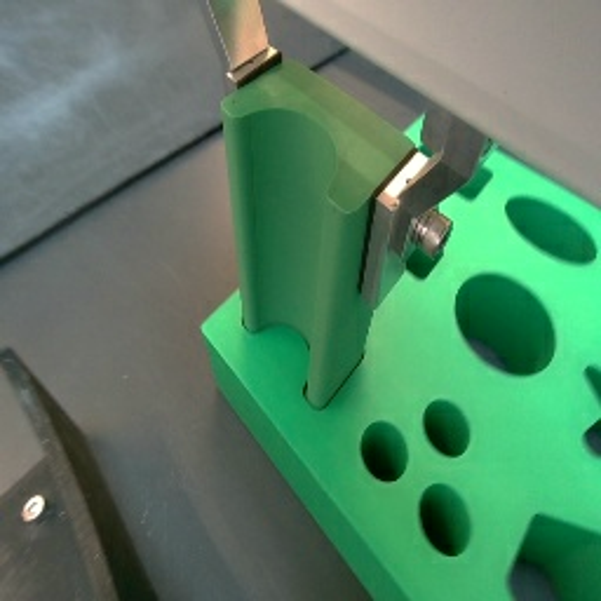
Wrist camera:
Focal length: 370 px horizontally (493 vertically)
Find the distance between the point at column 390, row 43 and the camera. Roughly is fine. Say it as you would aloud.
Three inches

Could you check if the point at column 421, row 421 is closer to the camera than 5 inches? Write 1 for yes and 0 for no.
0

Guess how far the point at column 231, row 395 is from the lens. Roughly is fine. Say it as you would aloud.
Nine inches

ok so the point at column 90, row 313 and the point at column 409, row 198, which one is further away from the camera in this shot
The point at column 90, row 313

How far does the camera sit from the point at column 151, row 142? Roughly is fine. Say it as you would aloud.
Fourteen inches

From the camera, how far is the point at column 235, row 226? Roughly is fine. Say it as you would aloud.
Six inches

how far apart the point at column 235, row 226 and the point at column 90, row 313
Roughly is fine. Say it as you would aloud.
Seven inches

